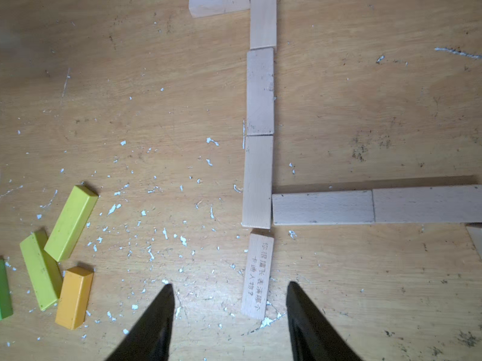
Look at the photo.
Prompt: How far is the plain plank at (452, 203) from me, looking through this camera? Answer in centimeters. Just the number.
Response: 16.9

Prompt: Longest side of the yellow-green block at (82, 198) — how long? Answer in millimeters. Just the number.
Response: 93

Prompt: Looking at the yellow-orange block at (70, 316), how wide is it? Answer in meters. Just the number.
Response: 0.033

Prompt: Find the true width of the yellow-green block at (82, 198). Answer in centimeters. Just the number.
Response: 3.4

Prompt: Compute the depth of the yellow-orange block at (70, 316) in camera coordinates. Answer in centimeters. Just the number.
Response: 24.1

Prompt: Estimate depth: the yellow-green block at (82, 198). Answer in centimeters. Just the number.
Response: 25.3

